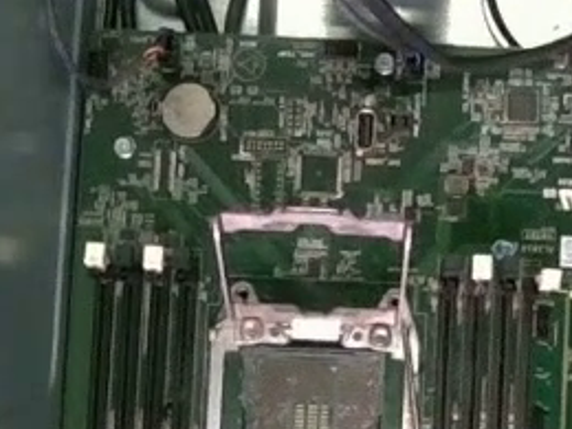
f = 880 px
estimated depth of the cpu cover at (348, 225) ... 320 millimeters
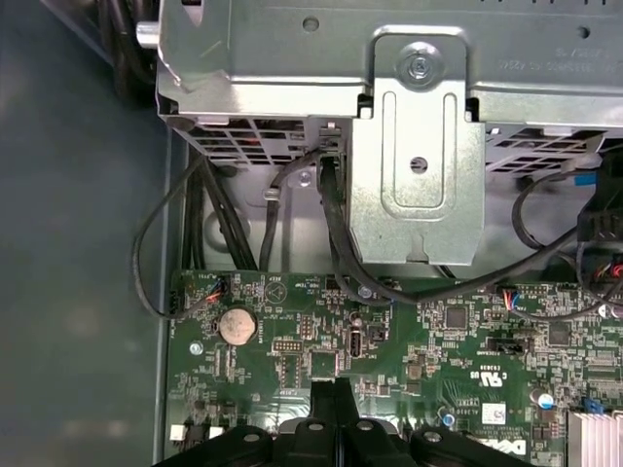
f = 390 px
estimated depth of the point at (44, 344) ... 122 millimeters
